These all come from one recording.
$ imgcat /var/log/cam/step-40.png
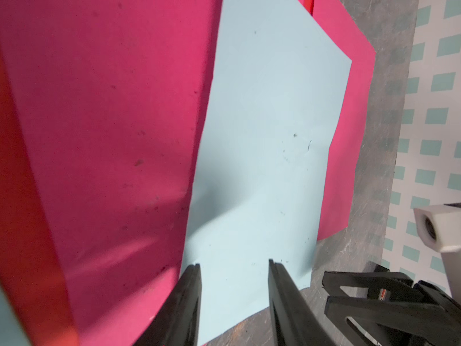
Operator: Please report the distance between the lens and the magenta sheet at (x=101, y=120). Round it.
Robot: 7 centimetres.
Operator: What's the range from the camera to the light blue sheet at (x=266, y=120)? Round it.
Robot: 13 centimetres.
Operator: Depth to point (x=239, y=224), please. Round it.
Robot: 13 centimetres.
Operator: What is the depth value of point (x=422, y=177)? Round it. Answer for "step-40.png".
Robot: 42 centimetres.
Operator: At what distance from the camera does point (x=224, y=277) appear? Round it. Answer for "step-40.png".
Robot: 13 centimetres.
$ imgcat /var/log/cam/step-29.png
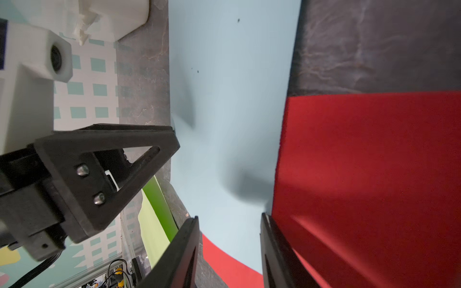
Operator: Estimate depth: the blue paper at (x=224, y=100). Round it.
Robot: 12 centimetres.
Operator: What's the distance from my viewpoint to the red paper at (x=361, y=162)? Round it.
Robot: 6 centimetres.
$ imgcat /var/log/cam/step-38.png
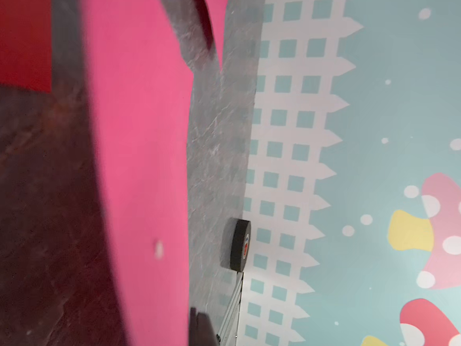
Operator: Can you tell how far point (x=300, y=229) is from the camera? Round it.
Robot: 58 centimetres.
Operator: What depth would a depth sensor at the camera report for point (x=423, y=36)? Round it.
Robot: 49 centimetres.
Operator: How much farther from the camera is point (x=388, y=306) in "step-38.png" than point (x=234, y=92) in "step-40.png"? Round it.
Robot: 46 centimetres.
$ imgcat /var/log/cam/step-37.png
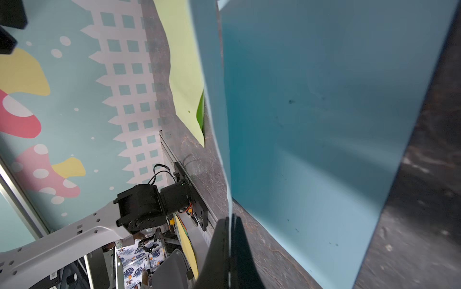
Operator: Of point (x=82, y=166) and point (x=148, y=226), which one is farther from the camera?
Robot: Point (x=82, y=166).
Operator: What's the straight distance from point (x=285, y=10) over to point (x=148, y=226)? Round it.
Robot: 40 centimetres.
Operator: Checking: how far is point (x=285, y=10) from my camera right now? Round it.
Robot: 10 centimetres.
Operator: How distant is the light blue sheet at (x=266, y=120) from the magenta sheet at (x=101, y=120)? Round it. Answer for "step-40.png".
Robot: 9 centimetres.
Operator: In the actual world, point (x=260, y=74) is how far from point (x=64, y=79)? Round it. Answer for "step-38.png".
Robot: 51 centimetres.
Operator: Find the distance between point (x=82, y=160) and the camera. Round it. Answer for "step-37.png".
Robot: 53 centimetres.
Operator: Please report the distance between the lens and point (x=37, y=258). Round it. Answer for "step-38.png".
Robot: 8 centimetres.
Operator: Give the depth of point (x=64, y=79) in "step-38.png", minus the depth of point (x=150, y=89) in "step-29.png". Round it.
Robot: -15 centimetres.
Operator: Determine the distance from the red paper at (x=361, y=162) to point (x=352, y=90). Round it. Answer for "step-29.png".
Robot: 3 centimetres.
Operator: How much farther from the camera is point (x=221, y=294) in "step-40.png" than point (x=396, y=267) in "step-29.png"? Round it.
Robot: 7 centimetres.
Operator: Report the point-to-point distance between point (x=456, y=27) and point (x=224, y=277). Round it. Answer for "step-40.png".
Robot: 57 centimetres.
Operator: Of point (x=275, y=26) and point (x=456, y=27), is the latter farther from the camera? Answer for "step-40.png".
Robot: Yep.
